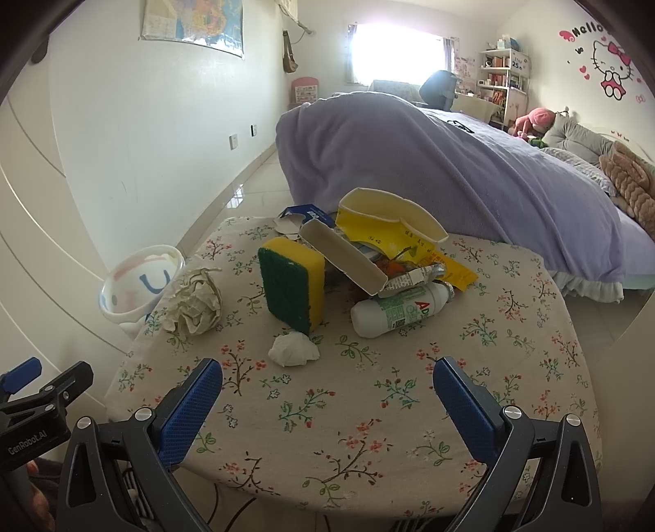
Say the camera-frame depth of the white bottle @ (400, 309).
24.5 cm
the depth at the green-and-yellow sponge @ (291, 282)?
22.0 cm
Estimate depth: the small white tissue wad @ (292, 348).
22.8 cm
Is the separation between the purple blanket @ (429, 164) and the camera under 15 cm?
No
